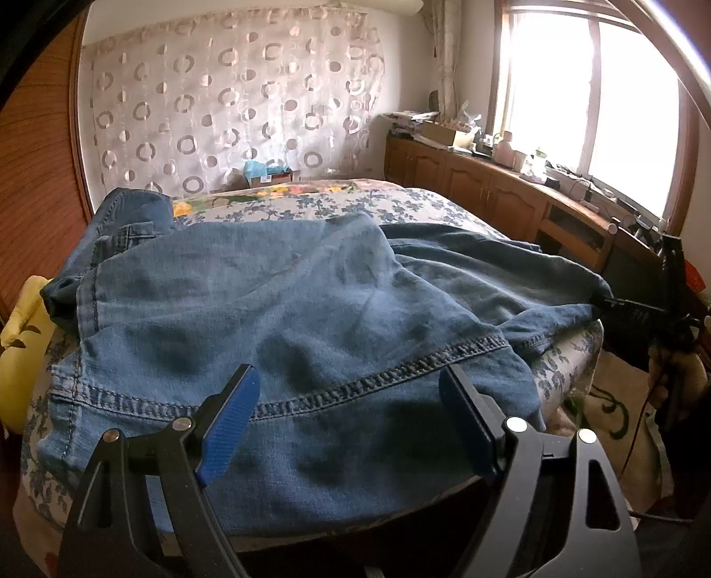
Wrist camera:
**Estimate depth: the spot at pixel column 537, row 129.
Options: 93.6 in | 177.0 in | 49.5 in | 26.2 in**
49.5 in

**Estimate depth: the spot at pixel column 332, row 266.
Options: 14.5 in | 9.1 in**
9.1 in

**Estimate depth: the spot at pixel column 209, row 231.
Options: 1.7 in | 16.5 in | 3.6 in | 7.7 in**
7.7 in

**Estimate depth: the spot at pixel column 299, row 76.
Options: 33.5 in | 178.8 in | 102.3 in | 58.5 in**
58.5 in

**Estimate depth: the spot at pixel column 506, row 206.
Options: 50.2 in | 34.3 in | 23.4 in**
50.2 in

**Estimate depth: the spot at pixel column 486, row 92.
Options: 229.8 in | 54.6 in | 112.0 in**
54.6 in

